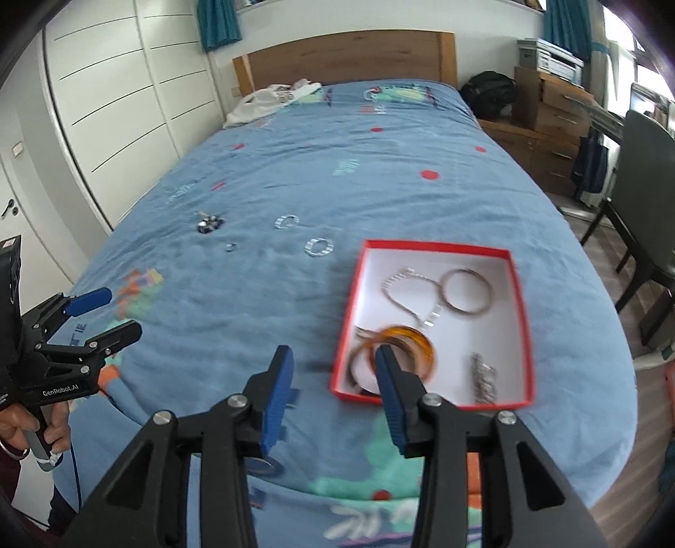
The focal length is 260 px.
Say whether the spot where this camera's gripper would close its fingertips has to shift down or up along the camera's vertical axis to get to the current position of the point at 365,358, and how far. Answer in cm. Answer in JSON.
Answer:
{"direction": "down", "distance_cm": 4.6}

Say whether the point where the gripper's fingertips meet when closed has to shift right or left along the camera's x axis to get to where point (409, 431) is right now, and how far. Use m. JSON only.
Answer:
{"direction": "right", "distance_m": 0.022}

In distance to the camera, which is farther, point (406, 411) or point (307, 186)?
point (307, 186)

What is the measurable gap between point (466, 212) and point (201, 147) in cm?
125.8

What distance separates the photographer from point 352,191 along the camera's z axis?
19.66 inches

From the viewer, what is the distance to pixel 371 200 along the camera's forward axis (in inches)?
18.47

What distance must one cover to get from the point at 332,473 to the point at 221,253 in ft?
1.273

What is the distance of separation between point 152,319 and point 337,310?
0.323 meters

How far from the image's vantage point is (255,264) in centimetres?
39.7

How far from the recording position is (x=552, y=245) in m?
0.328

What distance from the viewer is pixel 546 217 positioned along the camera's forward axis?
38.4 centimetres

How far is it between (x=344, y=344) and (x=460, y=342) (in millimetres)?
135

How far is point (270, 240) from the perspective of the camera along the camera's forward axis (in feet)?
1.409

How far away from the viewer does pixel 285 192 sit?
0.533m

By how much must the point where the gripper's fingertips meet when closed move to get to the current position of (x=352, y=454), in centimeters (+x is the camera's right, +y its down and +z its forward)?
(1.7, 13.1, 8.5)

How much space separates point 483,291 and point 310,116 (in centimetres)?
111.9

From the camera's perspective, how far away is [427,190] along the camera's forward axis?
1.547ft

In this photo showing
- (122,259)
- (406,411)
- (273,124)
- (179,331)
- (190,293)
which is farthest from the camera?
(273,124)

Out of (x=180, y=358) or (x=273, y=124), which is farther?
(x=273, y=124)

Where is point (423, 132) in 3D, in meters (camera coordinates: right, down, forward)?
(0.304, -0.512, 0.728)

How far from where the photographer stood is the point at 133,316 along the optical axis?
14.80 inches

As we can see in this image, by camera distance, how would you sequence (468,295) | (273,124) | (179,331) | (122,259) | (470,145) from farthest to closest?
(273,124) > (470,145) > (122,259) > (179,331) > (468,295)

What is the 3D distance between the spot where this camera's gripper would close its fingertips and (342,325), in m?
0.177

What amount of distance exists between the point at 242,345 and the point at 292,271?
0.419 feet

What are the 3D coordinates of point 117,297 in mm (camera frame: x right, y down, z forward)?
(-479, 31, 426)

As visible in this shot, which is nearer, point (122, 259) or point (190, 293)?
point (190, 293)

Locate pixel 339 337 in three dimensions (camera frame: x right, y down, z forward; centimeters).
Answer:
(0.7, 6.2, 29.5)
